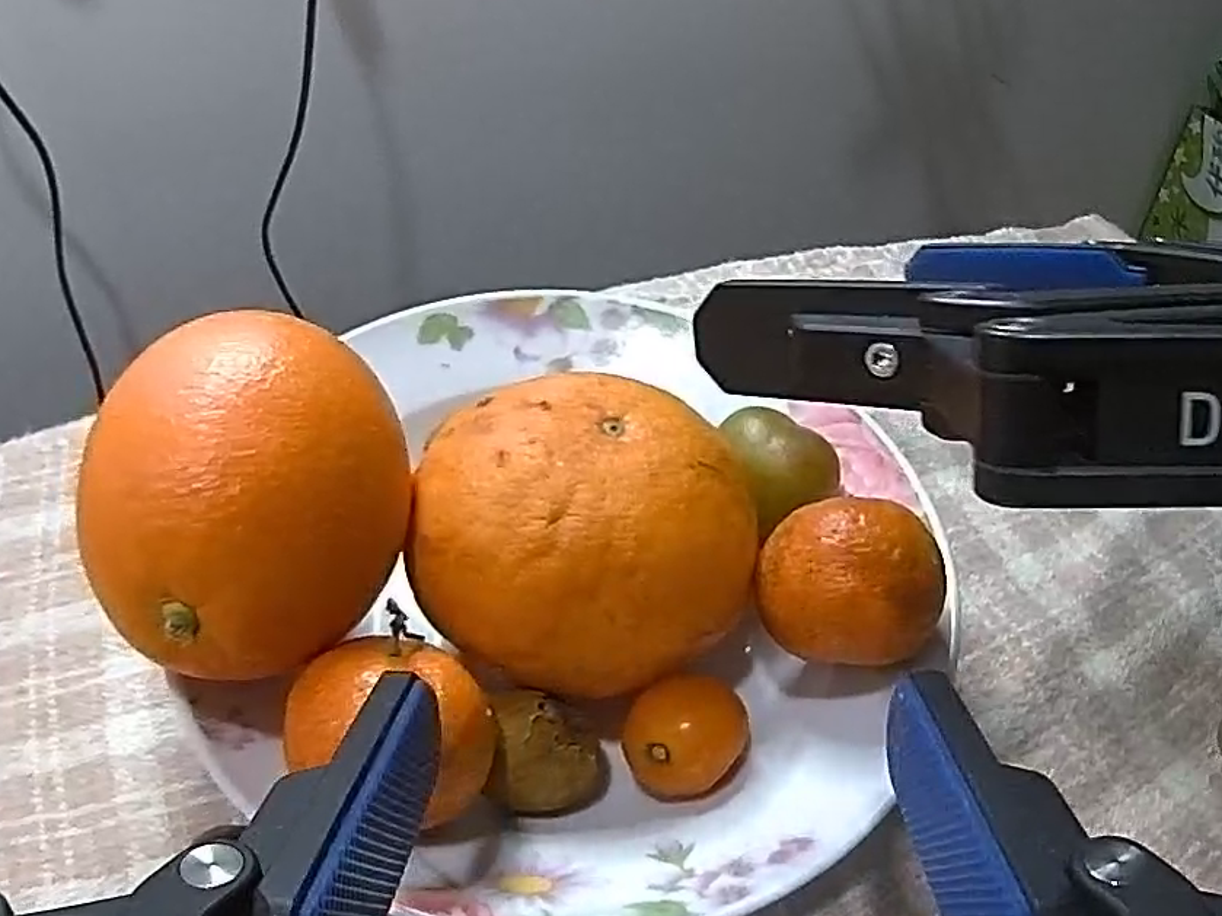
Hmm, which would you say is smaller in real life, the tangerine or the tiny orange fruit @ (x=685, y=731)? The tiny orange fruit.
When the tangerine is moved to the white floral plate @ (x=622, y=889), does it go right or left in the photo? Left.
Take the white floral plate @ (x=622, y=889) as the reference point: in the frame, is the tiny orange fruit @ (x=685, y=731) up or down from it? Up.
